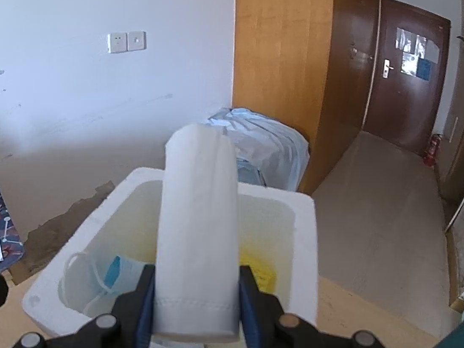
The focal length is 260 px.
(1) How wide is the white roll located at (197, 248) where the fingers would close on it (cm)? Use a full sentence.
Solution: The white roll located at (197, 248) is roughly 4 centimetres across.
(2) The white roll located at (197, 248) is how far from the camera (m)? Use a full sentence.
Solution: In this image, the depth of the white roll located at (197, 248) is roughly 0.10 metres.
